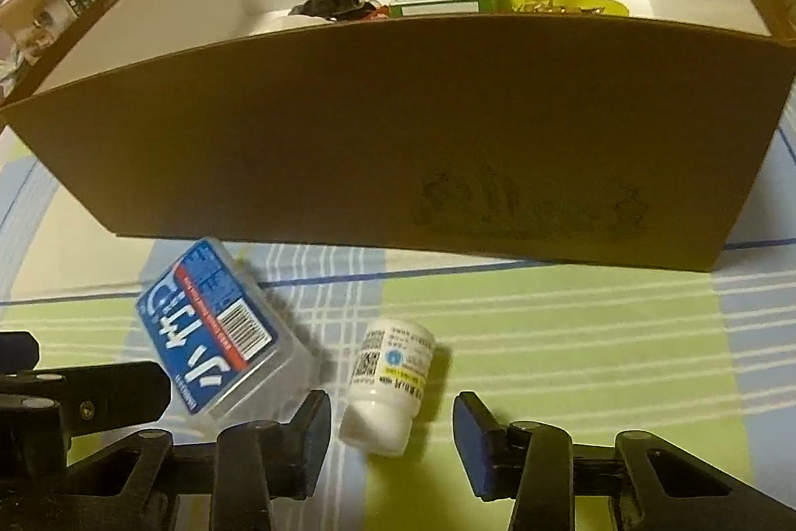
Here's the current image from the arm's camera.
### Looking at the small white pill bottle, how wide is it (centimeters)?
2.7 centimetres

### What's the camera's distance to the small white pill bottle (centimeters)?
17.4 centimetres

### In terms of distance to the camera, which is greater: the box or the case?
the case

### Estimate the physical length of the small white pill bottle from the picture. Use centimeters.
5.0 centimetres

